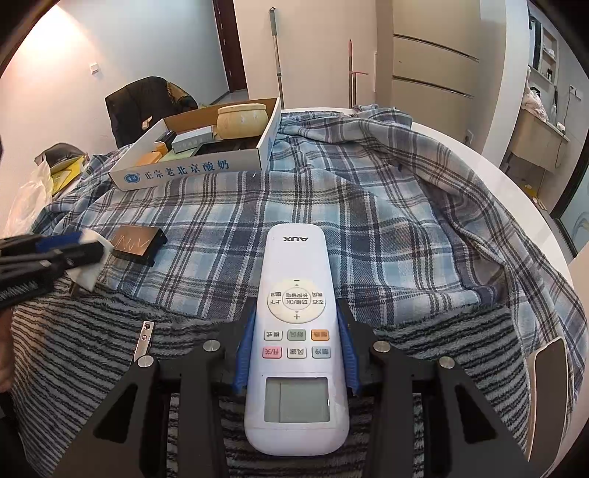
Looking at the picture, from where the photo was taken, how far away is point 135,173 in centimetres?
23.9

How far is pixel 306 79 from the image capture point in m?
1.27

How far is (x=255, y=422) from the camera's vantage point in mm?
67

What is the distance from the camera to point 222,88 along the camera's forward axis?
3271 millimetres

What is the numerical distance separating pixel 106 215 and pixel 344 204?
324 mm

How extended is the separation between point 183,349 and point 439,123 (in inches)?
57.59

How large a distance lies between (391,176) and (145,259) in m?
0.27

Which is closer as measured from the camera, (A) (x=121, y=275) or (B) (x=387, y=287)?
(B) (x=387, y=287)

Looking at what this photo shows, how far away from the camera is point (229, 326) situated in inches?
3.61

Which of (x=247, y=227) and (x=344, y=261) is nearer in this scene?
(x=344, y=261)

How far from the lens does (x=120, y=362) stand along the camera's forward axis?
101 millimetres

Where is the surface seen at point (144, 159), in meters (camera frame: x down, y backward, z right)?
(-0.135, -0.279, -0.233)

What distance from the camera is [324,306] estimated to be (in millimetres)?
108

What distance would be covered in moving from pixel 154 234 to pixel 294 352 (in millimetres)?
167

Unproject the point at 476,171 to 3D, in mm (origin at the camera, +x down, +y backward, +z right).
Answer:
(-113, -248, 279)

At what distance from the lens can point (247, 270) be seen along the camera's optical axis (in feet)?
0.56

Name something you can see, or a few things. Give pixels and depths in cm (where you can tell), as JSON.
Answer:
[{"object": "grey striped fleece blanket", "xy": [80, 353]}, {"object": "white AUX remote control", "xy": [296, 331], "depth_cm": 9.7}, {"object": "blue plaid cloth", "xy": [368, 221], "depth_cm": 18.6}]

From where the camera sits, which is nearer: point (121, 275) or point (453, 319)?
point (453, 319)
